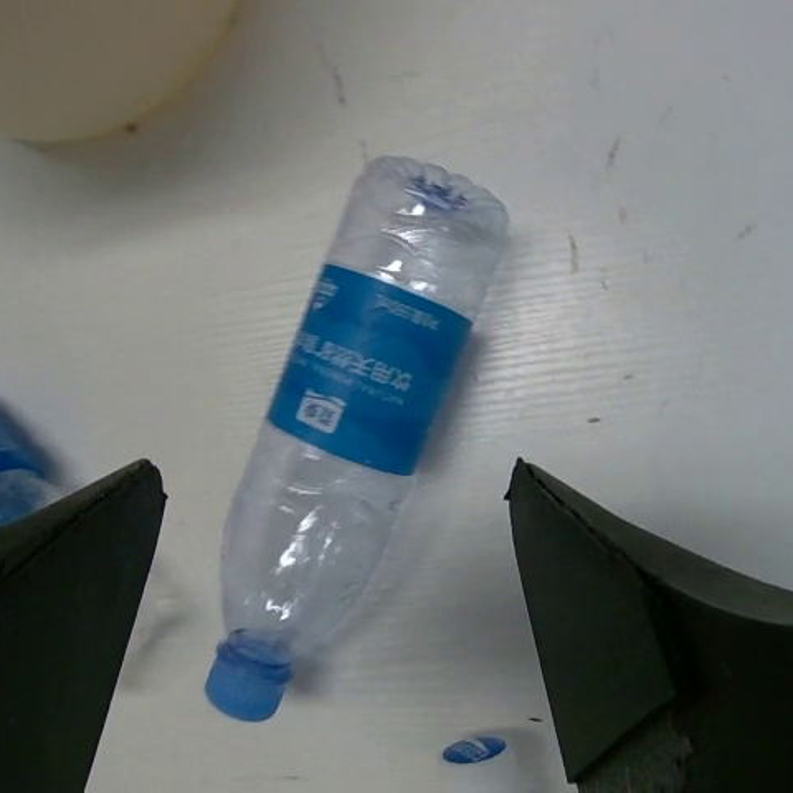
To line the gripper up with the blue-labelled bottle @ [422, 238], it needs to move 2.7 centimeters right.
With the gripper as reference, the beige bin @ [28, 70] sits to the left.
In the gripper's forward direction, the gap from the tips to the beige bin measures 18.7 centimeters.
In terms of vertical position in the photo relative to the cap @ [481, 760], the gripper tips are further up.
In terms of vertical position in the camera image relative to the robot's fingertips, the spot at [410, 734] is further down.
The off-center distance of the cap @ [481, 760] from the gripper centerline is 5.6 centimeters right.
